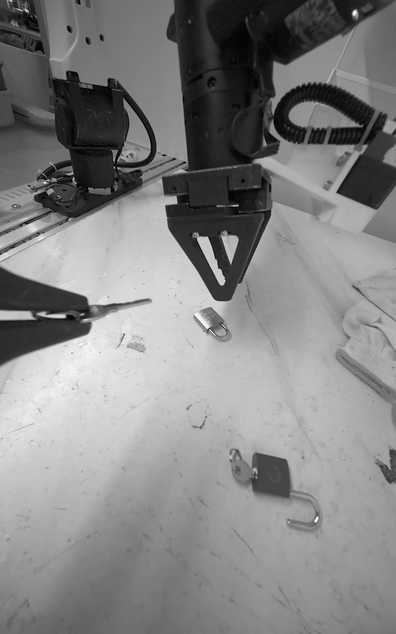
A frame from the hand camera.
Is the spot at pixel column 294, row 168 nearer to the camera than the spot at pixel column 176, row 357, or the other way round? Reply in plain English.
The spot at pixel column 294, row 168 is nearer.
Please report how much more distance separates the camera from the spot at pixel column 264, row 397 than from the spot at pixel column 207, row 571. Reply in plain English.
3.1 inches farther.
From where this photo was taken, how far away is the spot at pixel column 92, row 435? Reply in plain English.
It's roughly 6.7 inches from the lens.
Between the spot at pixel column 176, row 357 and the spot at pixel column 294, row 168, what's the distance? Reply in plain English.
They're about 7.4 inches apart.
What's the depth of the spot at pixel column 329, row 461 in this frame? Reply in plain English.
It's roughly 7.5 inches from the lens.
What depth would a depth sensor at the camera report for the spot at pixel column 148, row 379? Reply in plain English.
That's 8.1 inches.
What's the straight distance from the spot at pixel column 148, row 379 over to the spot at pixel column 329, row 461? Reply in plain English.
That's roughly 6.5 inches.
